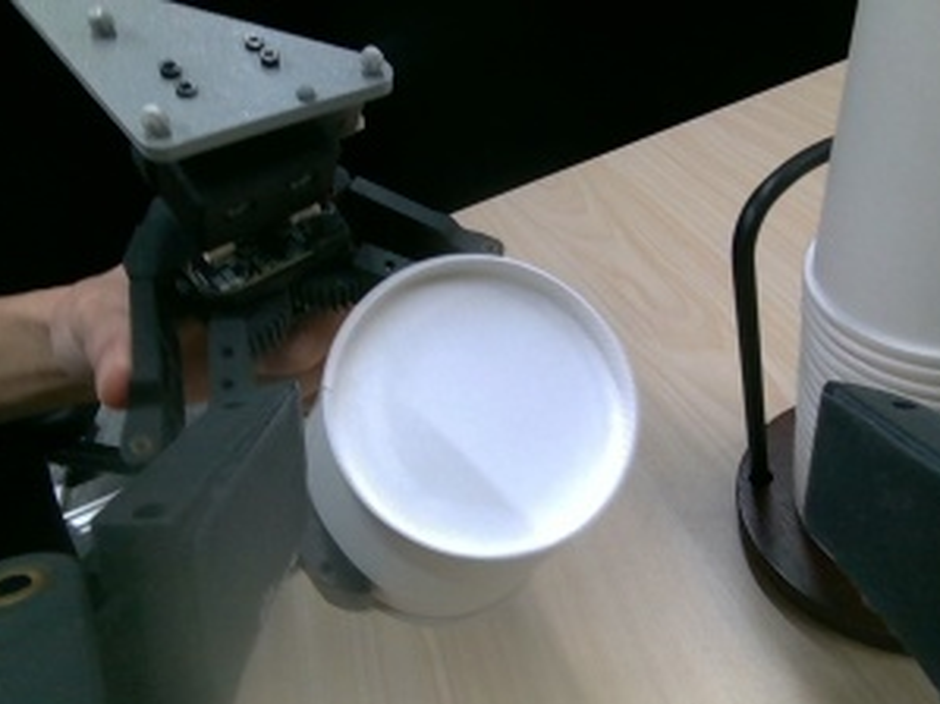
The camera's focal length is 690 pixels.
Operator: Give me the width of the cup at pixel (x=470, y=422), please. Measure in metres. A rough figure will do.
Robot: Something like 0.07 m.
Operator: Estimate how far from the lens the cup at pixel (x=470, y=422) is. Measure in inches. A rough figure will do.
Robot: 5 in, roughly.
